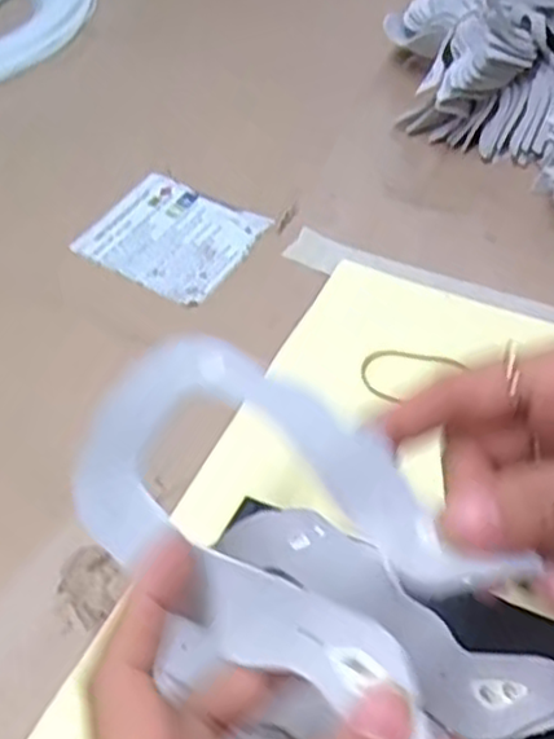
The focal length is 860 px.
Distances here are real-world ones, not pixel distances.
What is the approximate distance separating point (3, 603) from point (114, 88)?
0.37 meters

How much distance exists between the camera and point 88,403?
41.5 cm

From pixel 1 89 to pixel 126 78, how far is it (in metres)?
0.08

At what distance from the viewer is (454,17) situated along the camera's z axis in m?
0.50

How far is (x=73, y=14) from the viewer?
24.41 inches

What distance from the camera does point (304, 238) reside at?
1.508 ft

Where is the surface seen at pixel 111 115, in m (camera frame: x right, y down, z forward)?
(-0.108, -0.167, 0.569)

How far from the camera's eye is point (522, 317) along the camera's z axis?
0.42 meters

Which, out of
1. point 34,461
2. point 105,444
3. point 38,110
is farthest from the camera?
point 38,110

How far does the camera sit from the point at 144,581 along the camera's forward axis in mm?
206

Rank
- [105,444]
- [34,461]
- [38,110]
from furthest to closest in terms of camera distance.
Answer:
[38,110]
[34,461]
[105,444]

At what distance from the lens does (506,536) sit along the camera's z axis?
226 mm

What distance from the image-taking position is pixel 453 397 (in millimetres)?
249

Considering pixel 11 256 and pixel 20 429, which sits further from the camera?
pixel 11 256

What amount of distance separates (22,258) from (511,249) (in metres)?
0.27

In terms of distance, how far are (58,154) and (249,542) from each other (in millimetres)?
329

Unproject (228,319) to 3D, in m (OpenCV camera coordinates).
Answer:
(-0.024, -0.025, 0.434)

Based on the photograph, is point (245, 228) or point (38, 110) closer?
point (245, 228)

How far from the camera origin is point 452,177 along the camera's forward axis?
1.598 ft

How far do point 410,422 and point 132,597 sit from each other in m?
0.10

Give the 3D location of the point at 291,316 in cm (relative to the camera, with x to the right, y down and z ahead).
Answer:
(0.8, -2.7, 43.3)

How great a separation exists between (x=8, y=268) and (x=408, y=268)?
21.7cm

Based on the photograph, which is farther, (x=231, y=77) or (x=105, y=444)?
(x=231, y=77)
